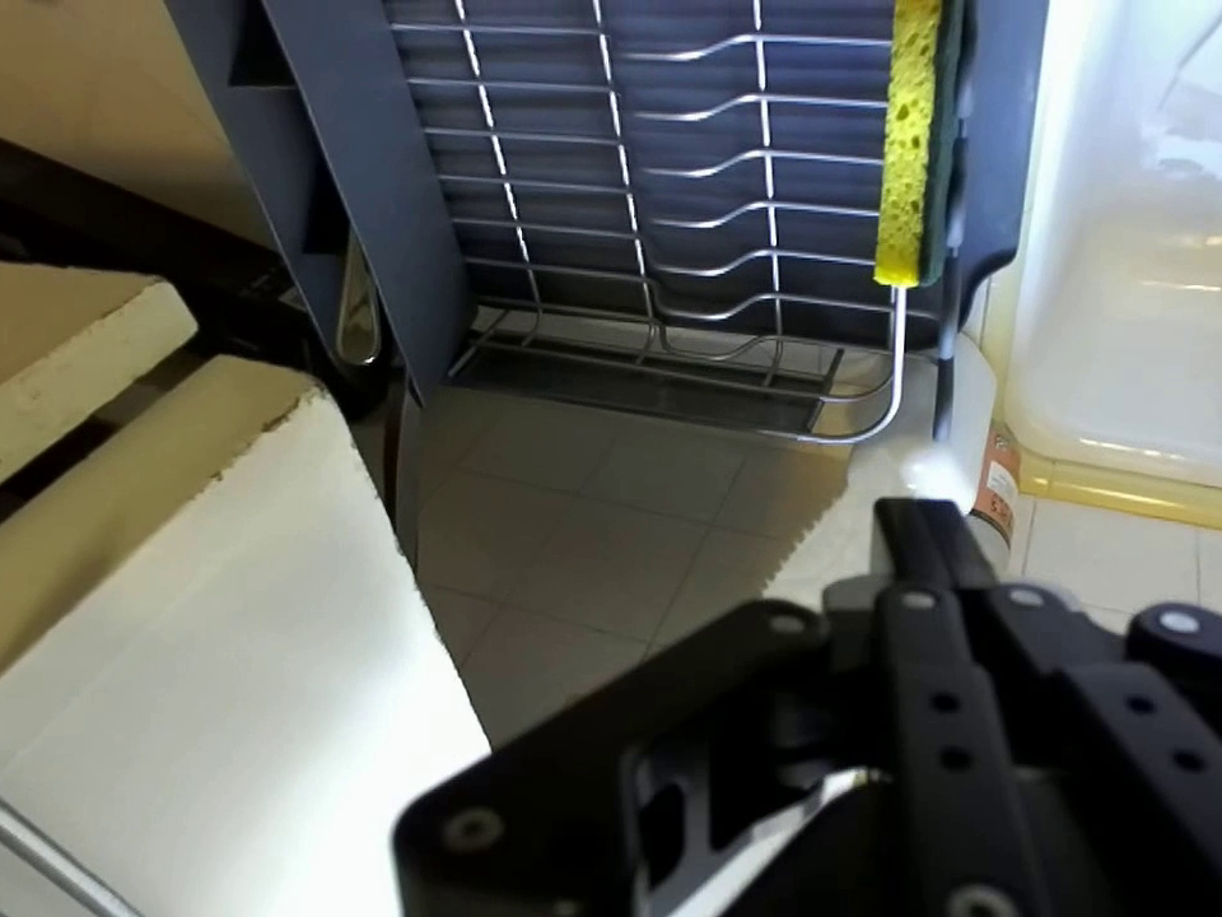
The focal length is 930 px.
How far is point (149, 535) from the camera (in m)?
0.244
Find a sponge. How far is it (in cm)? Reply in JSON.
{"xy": [919, 138], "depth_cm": 35.2}
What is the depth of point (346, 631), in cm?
32.3
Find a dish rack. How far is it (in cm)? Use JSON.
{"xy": [586, 163], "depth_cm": 55.5}
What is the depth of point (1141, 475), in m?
0.667
